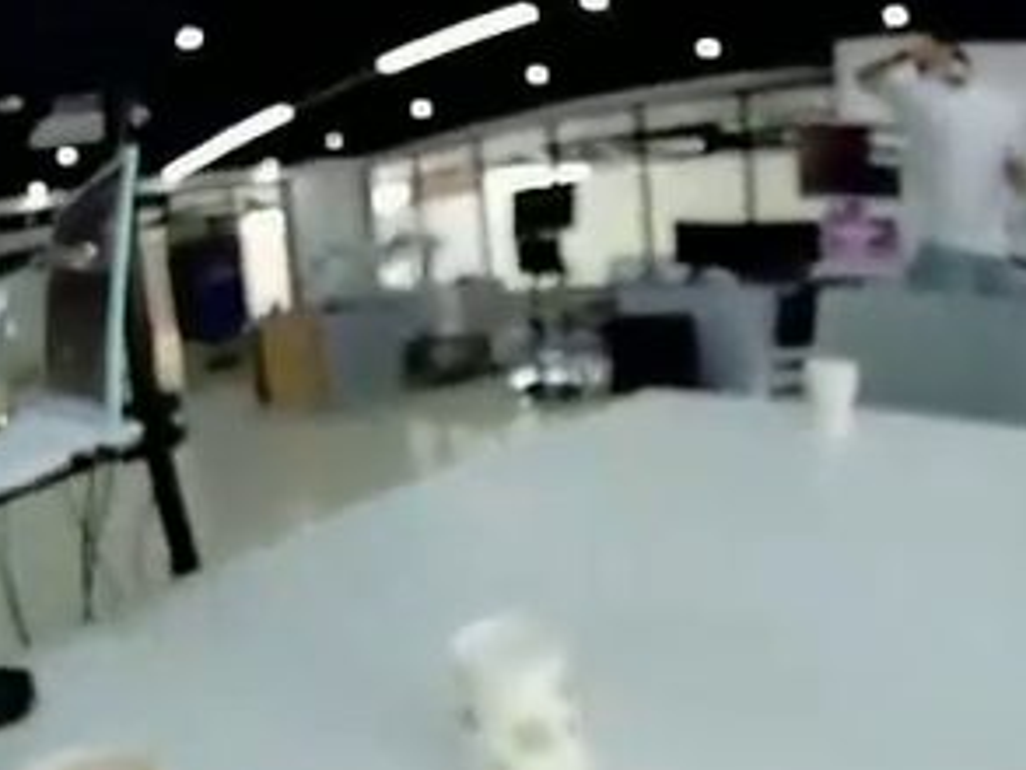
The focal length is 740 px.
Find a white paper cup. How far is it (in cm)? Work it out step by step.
Location: (520, 722)
Opposite edges: (465, 725), (575, 709)
Size in the image = √((575 - 465)² + (725 - 709)²) = 111 px
True size ≈ 5.1 cm
Distance from the camera = focal length × true size / size in the image = 740 × 5.1 / 111 = 34.0 cm
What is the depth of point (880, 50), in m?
4.16
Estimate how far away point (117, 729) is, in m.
0.40
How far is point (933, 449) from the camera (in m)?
0.86
